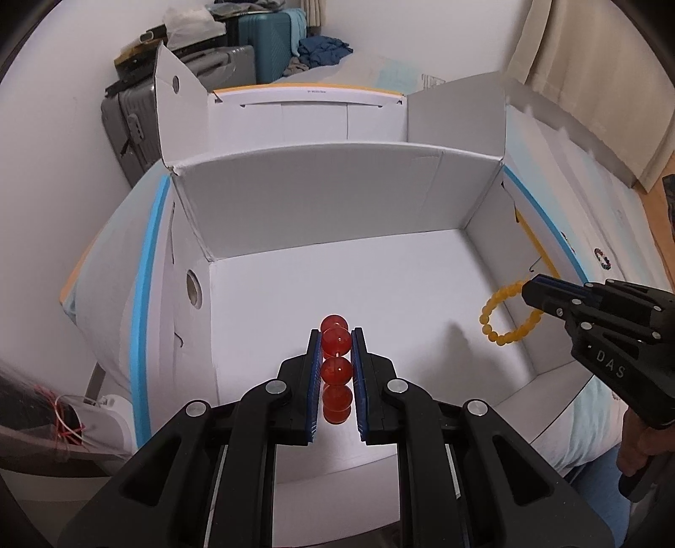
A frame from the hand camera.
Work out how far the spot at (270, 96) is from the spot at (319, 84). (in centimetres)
roughly 8.4 centimetres
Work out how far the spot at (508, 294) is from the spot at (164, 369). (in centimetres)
roughly 23.8 centimetres
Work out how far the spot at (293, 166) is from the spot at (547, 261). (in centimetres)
roughly 26.1 centimetres
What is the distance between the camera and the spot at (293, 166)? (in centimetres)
Looks like 19.2 centimetres.
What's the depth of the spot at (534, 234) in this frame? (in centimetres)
Its depth is about 21.1 centimetres.
